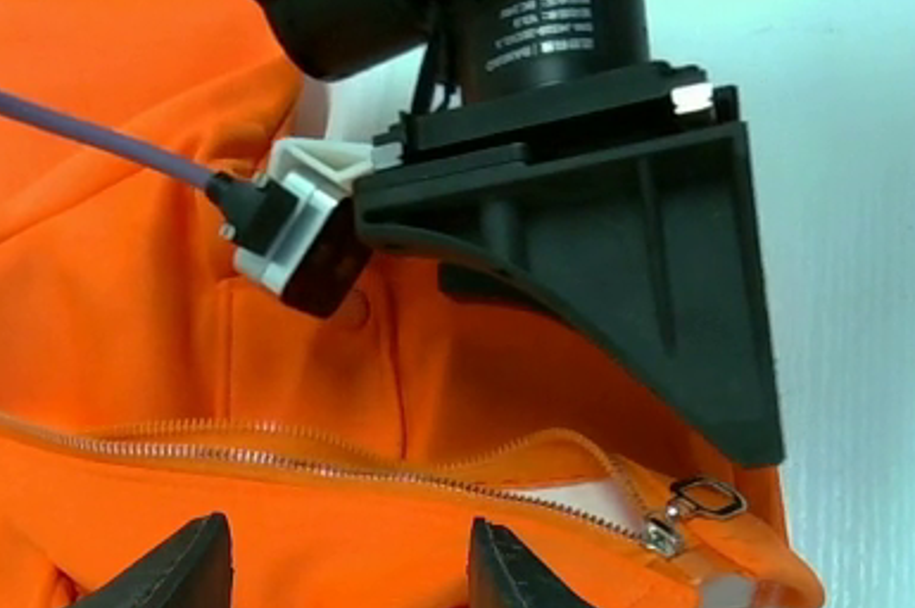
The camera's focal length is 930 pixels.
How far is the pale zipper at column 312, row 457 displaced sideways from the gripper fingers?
1.6 cm to the left
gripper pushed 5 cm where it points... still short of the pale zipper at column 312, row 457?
yes
